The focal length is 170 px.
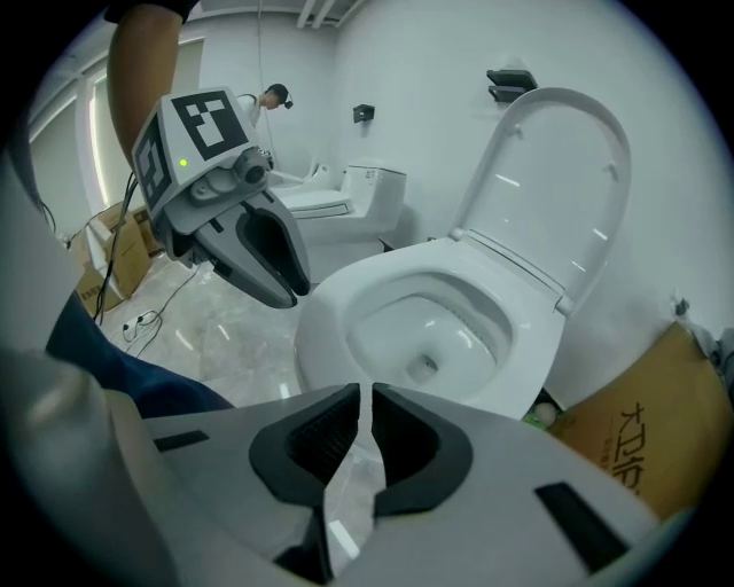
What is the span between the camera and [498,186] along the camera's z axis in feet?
1.141

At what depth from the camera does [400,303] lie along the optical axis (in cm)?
41.0

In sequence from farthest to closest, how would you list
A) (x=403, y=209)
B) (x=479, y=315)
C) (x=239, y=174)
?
(x=403, y=209) > (x=479, y=315) > (x=239, y=174)

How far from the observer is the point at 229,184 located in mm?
89

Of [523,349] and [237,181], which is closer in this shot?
[237,181]

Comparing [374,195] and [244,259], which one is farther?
[374,195]

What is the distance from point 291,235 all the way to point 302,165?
8.002ft

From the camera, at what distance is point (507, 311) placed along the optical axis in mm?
276

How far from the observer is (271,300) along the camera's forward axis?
0.416 feet

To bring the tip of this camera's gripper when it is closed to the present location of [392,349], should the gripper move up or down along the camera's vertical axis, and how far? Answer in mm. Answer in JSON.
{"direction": "down", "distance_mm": 82}

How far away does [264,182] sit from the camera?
0.385ft

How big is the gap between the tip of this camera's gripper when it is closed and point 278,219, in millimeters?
153

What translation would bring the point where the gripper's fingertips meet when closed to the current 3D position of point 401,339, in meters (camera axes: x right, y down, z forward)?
(0.100, 0.063, 0.332)

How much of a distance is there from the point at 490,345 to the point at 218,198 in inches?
19.77

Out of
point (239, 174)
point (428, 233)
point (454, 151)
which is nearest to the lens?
point (239, 174)

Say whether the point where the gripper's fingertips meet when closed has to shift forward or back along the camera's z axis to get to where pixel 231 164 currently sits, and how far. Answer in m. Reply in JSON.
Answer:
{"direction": "back", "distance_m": 0.022}

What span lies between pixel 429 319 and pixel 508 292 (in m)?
0.214

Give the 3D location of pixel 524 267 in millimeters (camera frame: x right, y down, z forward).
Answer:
(370, -65, 318)

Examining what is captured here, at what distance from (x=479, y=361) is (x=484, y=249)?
279 millimetres

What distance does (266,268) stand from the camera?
121mm

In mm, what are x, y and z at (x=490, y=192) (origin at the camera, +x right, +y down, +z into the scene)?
(336, -281, 369)

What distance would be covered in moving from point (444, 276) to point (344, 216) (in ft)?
1.811

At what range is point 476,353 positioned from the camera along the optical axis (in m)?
0.369

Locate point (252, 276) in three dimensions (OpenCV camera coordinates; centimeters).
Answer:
(-8.1, -1.3, 11.1)

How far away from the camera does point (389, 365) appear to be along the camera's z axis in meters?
0.414

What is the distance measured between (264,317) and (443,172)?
3.609 feet

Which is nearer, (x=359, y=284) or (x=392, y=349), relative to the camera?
(x=359, y=284)
